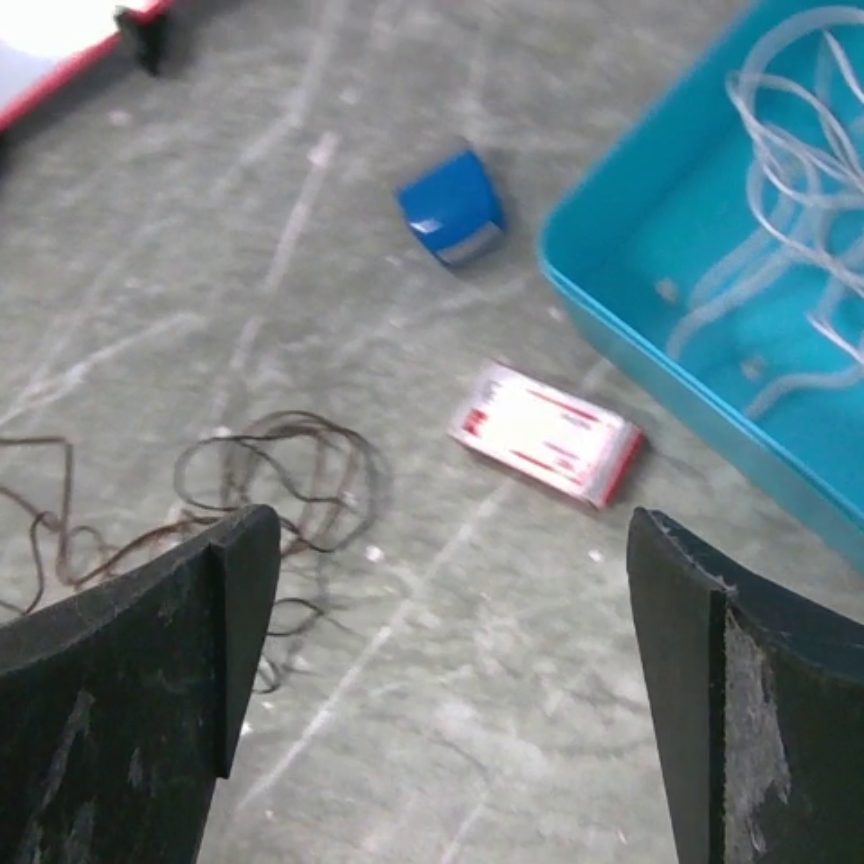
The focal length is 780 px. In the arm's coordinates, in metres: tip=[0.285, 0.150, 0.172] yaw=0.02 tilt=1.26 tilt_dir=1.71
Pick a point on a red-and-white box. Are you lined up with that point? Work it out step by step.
Red-and-white box: pixel (533, 427)
Going straight down, the gripper lands at: (624, 624)
Gap right in the picture ≈ -0.028 m
Gap up in the picture ≈ 0.077 m
Picture right, in the arm's axes = (cos(yaw), sin(yaw)) = (cos(0.02), sin(0.02)) = (1.000, 0.020)
Picture up, in the arm's axes = (-sin(yaw), cos(yaw)) = (-0.020, 1.000)
Move = gap right * picture right + gap up * picture up = -0.028 * (1.000, 0.020) + 0.077 * (-0.020, 1.000) = (-0.030, 0.076) m
Goal = tip + move = (0.285, 0.150) + (-0.030, 0.076) = (0.255, 0.226) m
Distance to move = sqrt((-0.030)^2 + 0.076^2) = 0.082 m
Lined up (within 0.02 m)? 0.082 >= 0.02, so no
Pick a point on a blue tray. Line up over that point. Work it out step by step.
Blue tray: pixel (650, 220)
Going straight down, the gripper lands at: (624, 624)
Gap right in the picture ≈ 0.024 m
Gap up in the picture ≈ 0.169 m
Picture right, in the arm's axes = (cos(yaw), sin(yaw)) = (cos(0.02), sin(0.02)) = (1.000, 0.020)
Picture up, in the arm's axes = (-sin(yaw), cos(yaw)) = (-0.020, 1.000)
Move = gap right * picture right + gap up * picture up = 0.024 * (1.000, 0.020) + 0.169 * (-0.020, 1.000) = (0.021, 0.169) m
Goal = tip + move = (0.285, 0.150) + (0.021, 0.169) = (0.306, 0.319) m
Distance to move = sqrt(0.021^2 + 0.169^2) = 0.170 m
Lined up before moving (within 0.02 m)? 0.170 >= 0.02, so no
